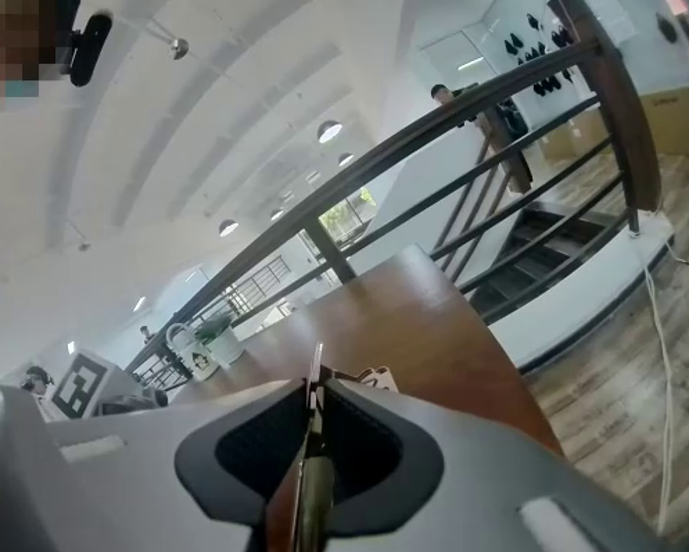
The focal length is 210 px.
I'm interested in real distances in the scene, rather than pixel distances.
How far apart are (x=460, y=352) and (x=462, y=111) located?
0.72 metres

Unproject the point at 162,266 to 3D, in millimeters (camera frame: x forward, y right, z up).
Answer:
(4312, -4709, 258)

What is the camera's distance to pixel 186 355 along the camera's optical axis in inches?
21.84

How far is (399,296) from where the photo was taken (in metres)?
0.36

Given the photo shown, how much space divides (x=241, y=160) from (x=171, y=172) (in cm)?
166.1

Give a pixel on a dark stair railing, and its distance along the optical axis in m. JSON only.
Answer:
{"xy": [487, 138], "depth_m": 1.698}

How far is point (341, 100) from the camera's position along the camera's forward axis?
13.670 ft

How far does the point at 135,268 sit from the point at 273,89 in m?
5.08

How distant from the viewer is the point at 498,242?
1886 mm

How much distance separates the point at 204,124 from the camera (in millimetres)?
2656

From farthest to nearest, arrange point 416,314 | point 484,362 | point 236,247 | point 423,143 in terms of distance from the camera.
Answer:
point 236,247, point 423,143, point 416,314, point 484,362

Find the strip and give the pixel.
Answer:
(304,519)

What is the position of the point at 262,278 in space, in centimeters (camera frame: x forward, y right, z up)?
(610.3, -249.1, -5.9)

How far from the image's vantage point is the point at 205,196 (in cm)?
448.0

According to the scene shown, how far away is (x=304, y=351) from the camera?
0.39 meters

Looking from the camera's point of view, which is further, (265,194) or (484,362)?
(265,194)

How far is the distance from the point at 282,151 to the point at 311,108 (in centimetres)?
139.6

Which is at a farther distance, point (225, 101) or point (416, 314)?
point (225, 101)

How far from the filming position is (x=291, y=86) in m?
3.07
